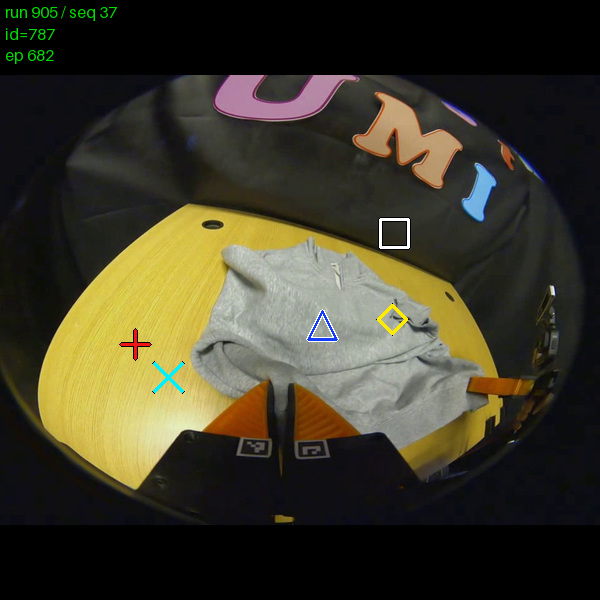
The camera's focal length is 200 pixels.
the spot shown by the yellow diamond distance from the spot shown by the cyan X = 34 cm
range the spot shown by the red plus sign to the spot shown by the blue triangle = 24 cm
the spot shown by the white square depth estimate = 51 cm
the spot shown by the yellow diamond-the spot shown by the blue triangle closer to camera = The spot shown by the blue triangle
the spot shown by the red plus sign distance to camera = 18 cm
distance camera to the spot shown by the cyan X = 17 cm
